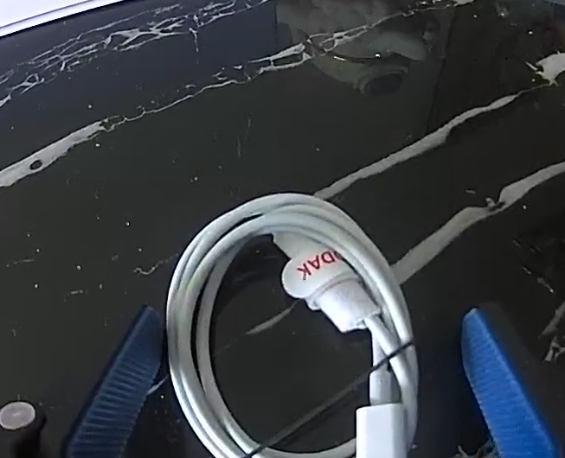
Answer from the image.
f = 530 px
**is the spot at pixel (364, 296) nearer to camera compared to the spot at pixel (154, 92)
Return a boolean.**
True

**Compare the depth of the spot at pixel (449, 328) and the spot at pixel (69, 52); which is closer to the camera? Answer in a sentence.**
That's the spot at pixel (449, 328).

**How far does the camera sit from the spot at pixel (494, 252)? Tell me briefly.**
0.138 metres.

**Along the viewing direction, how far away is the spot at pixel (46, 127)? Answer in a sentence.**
The depth is 0.166 metres.

